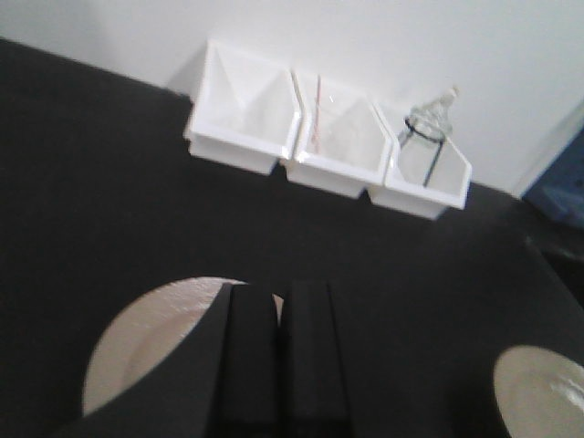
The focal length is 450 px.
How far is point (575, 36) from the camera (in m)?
0.848
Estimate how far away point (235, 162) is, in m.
0.700
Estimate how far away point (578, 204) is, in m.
1.020
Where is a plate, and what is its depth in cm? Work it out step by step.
Pixel: (149, 328)
Endpoints: (83, 392), (202, 277)
Size in the image = √((202 - 83)² + (392 - 277)²) = 165 px
Physical size ≈ 14.5 cm
Distance = focal length × physical size / size in the image = 450 × 14.5 / 165 = 39.5 cm
